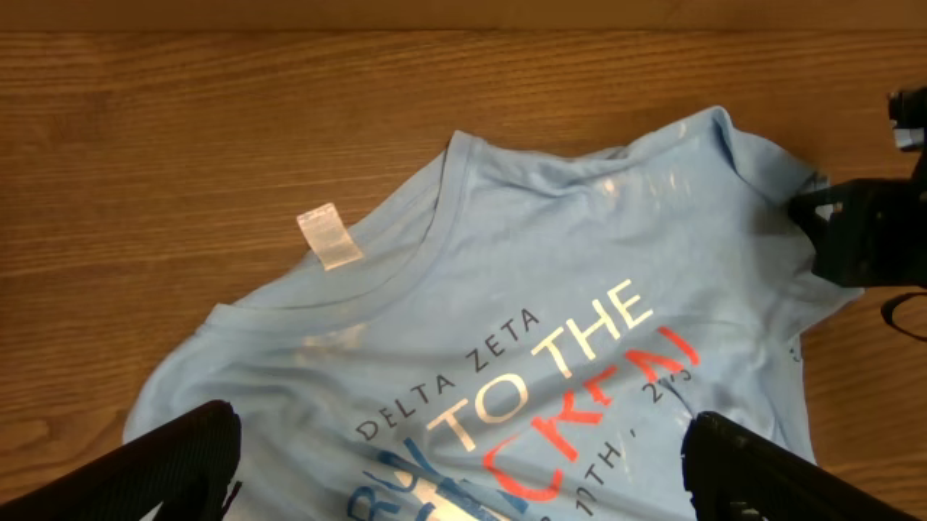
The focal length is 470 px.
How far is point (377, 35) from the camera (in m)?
0.361
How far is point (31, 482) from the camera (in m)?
0.266
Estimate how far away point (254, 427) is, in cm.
29.0
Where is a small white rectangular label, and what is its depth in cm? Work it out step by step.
Position in the image: (323, 229)
Edge pixels: (312, 209), (344, 263)
Span in the image = sqrt((344 - 312)**2 + (263 - 209)**2) = 63 px
Real span ~ 4.4 cm
Depth = focal length * real span / span in the image = 470 * 4.4 / 63 = 32.8 cm
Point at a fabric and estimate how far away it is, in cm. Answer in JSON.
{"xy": [468, 378], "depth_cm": 31.9}
